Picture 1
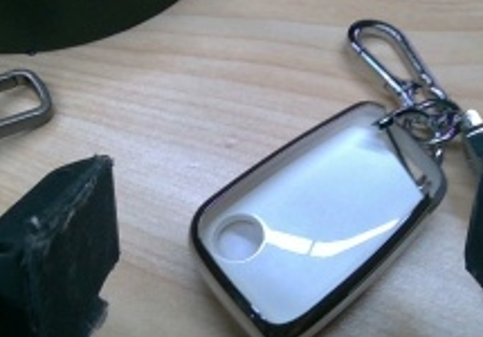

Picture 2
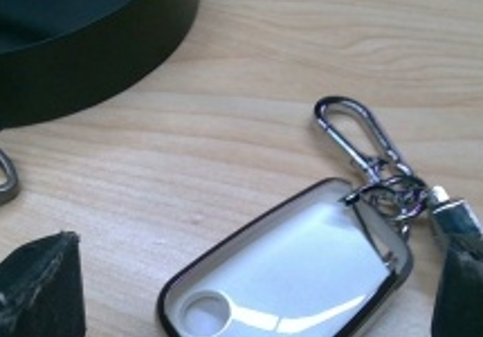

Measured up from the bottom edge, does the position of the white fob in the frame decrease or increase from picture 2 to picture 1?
increase
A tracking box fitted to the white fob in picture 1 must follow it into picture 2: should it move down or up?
down
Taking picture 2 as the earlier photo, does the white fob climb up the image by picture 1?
yes
